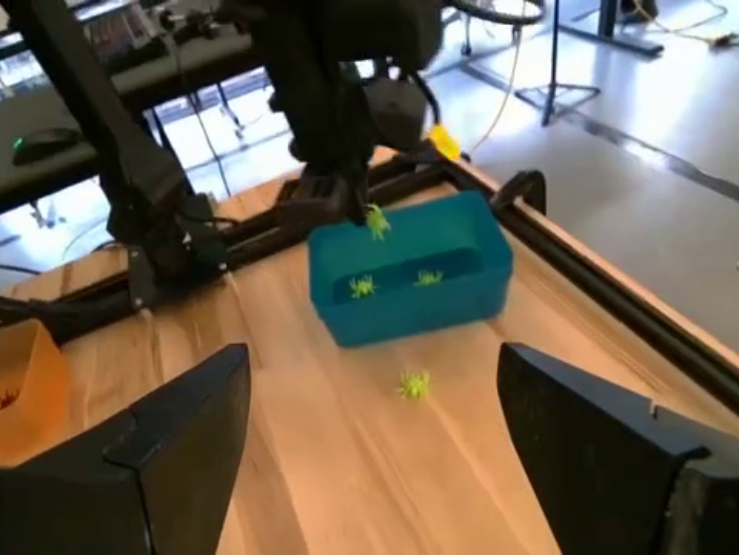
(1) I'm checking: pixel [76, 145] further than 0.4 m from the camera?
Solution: yes
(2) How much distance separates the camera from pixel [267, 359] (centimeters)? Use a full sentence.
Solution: The estimated depth of pixel [267, 359] from the camera is 49.6 cm.
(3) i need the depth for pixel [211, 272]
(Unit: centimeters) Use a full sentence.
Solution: Relative to the camera, pixel [211, 272] sits at a depth of 59.0 cm.
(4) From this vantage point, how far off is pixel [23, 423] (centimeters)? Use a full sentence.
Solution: Seen from the camera, pixel [23, 423] lies at a depth of 43.6 cm.
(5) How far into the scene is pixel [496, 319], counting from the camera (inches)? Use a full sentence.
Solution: In this image, the depth of pixel [496, 319] is roughly 19.0 in.
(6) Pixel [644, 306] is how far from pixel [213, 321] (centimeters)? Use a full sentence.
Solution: The distance from pixel [213, 321] to pixel [644, 306] is 42.9 cm.
